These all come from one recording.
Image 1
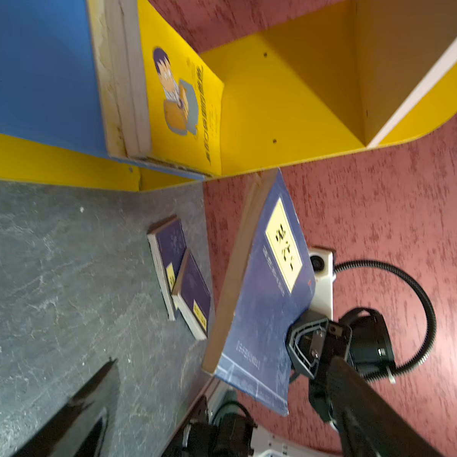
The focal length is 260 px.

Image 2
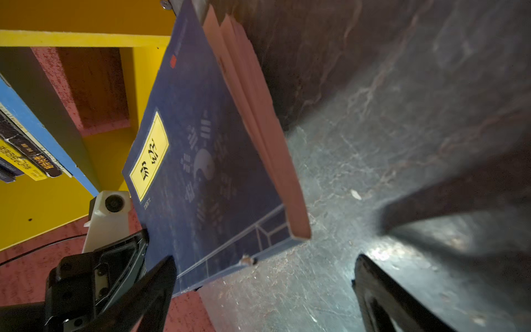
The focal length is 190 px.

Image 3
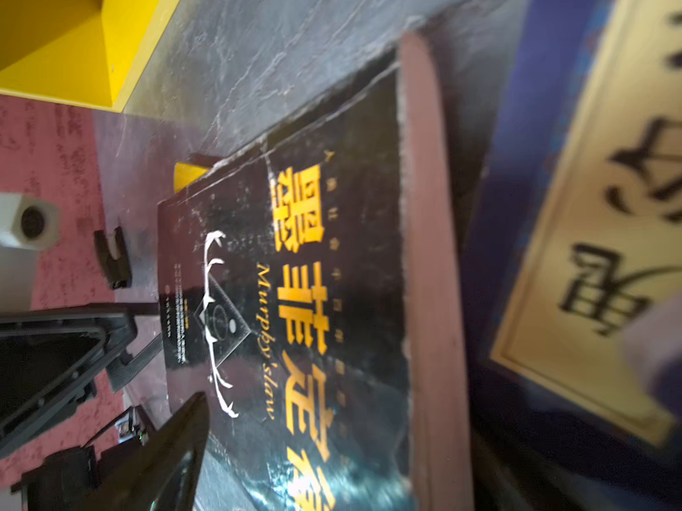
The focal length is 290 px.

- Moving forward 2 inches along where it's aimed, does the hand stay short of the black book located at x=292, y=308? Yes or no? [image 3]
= no
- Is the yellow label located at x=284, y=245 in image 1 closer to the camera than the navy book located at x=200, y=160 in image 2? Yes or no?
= no
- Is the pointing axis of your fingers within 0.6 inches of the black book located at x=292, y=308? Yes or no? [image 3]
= no
